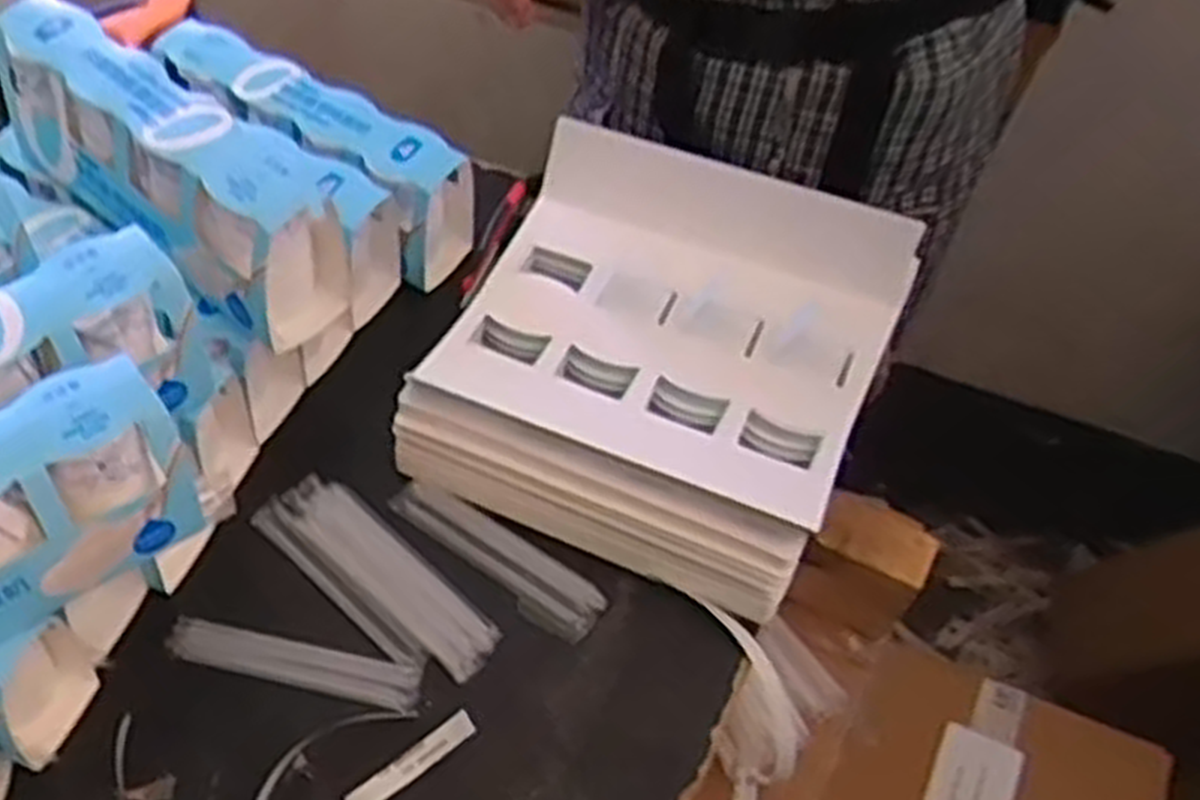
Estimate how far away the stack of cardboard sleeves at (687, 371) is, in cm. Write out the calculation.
Edge pixels: (426, 357), (824, 521)
True span ≈ 29.8 cm
Apparent span = sqrt((824 - 426)^2 + (521 - 357)^2) = 430 px
Focal length ≈ 1110 px
Distance = focal length * true span / apparent span = 1110 * 29.8 / 430 = 76.9 cm
